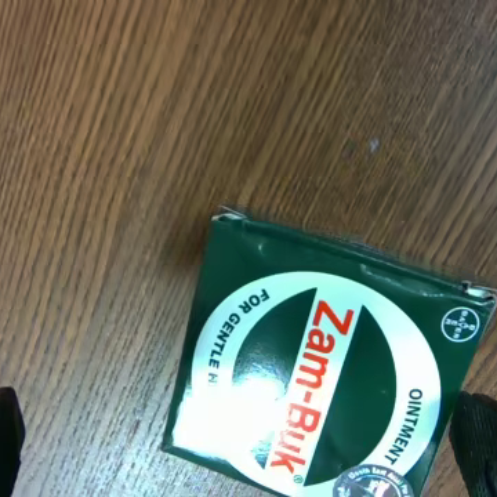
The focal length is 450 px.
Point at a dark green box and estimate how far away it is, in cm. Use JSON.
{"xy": [333, 337], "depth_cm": 9.7}
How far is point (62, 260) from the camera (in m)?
0.141
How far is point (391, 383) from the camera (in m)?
0.096
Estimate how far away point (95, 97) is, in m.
0.131
